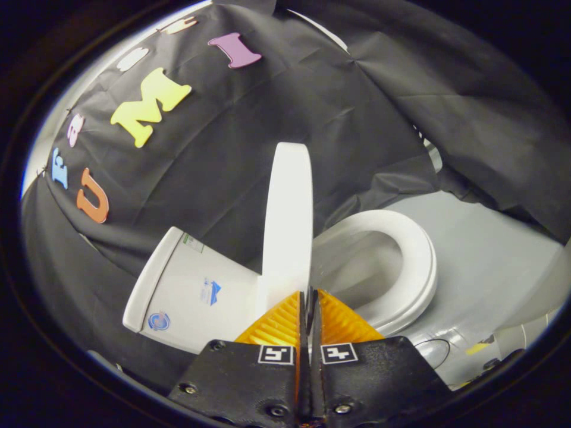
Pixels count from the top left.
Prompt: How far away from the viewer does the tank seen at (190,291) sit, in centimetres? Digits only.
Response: 38.4

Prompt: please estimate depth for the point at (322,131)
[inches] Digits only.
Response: 32.6

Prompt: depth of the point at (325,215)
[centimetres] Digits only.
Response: 113.1

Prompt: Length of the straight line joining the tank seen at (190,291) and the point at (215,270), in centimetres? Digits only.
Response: 13.2

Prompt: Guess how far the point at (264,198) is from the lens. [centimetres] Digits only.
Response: 99.5

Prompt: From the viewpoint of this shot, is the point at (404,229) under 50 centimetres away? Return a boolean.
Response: True

